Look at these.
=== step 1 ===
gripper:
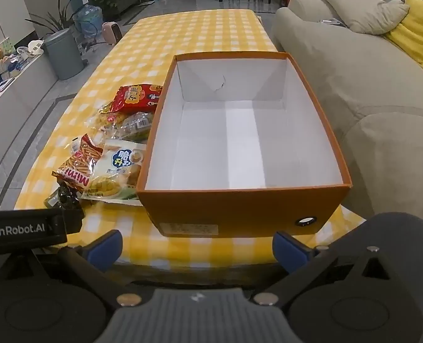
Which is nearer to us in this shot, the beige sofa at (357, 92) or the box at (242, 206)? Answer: box
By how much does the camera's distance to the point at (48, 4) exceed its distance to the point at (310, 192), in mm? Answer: 1174
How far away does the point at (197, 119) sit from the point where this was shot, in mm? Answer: 430
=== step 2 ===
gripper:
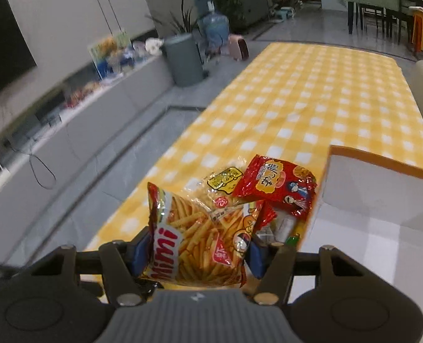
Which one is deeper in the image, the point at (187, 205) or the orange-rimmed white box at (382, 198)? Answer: orange-rimmed white box at (382, 198)
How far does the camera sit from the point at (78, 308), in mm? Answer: 45
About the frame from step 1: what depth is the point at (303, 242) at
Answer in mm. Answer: 284
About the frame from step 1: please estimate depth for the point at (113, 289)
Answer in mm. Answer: 58
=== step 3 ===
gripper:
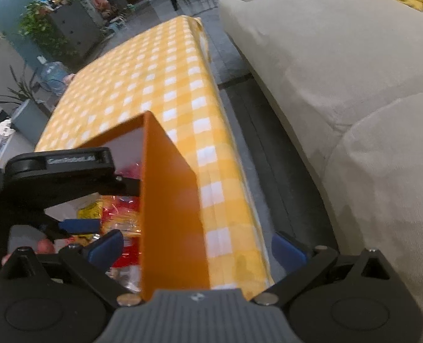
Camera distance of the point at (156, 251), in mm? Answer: 143
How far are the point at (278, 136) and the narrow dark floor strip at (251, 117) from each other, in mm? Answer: 164
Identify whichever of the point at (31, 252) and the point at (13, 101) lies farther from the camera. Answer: point at (13, 101)
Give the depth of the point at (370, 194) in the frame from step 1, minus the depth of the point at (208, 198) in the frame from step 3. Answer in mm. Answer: 151
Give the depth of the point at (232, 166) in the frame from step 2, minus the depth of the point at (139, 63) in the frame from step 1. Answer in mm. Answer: -200
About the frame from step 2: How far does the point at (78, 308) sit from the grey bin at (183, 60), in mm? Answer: 1795
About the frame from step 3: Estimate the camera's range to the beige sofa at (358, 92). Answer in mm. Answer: 304
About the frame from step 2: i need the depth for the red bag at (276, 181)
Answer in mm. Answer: 330
